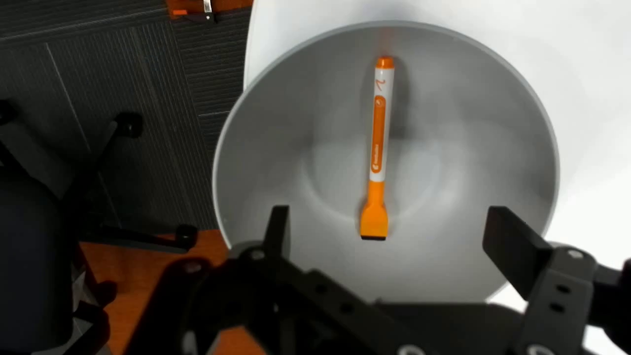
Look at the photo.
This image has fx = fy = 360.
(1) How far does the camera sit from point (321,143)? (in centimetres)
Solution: 23.5 cm
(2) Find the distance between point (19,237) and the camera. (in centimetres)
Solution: 67.1 cm
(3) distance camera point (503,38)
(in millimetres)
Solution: 209 mm
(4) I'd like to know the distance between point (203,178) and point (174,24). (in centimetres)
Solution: 42.4 cm
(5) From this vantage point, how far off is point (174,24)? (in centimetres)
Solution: 91.3 cm
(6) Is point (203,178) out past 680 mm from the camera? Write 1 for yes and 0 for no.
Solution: 1
